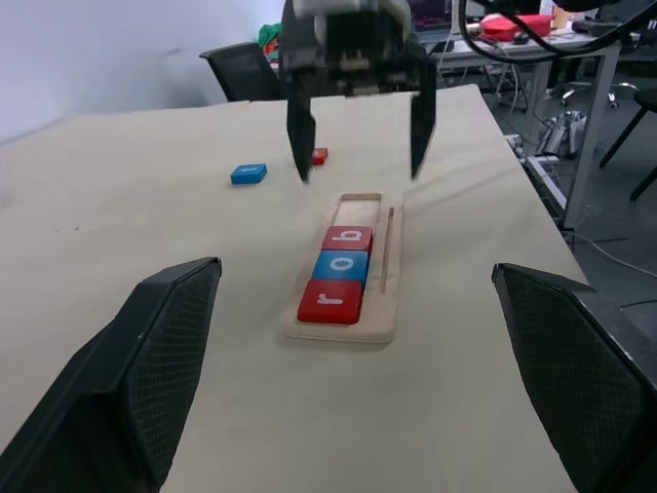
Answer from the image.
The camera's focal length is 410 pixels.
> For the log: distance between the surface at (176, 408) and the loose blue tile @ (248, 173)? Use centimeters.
Close to 37.4 cm.
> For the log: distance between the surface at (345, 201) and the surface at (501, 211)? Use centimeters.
Close to 13.1 cm.
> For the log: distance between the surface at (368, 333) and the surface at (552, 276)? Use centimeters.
Close to 14.0 cm.
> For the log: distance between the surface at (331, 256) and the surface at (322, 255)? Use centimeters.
Close to 0.6 cm.
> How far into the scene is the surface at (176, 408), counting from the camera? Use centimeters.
Maybe 7.3 cm.
